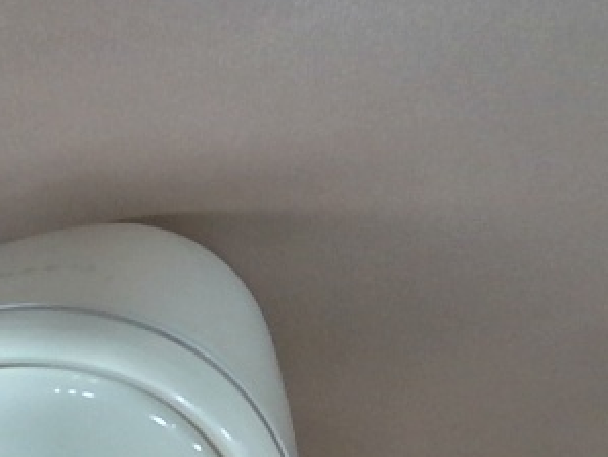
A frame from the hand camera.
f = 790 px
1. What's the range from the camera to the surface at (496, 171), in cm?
About 27.3 cm.
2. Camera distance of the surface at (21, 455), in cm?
Its depth is about 13.9 cm.
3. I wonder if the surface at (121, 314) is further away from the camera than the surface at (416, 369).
nope
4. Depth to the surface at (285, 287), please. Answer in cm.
27.7 cm from the camera.
